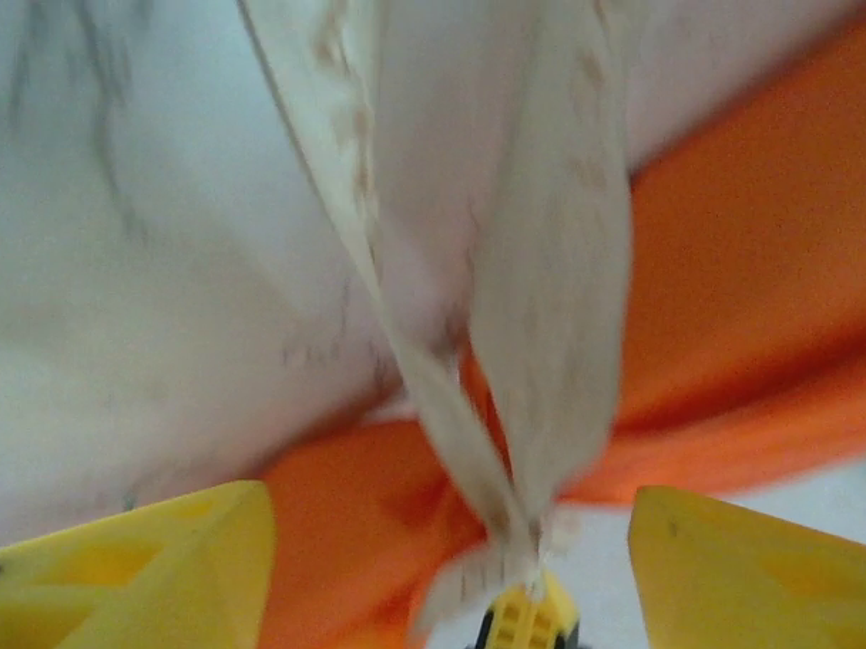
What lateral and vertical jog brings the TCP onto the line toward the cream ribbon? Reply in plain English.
1.5 cm to the left and 7.2 cm up to line up with the cream ribbon.
